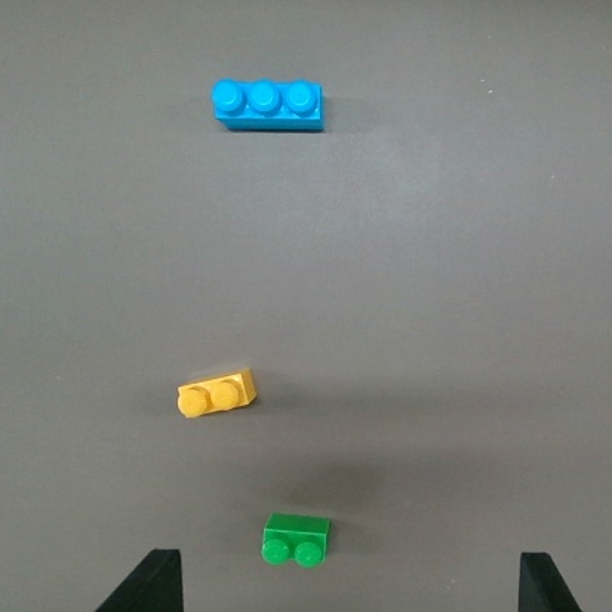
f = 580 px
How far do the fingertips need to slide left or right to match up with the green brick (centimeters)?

8.0 cm left

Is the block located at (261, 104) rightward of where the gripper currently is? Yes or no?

no

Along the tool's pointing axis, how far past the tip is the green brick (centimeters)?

38.7 cm

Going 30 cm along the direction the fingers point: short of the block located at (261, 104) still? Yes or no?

yes

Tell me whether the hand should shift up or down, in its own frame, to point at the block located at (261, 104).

up

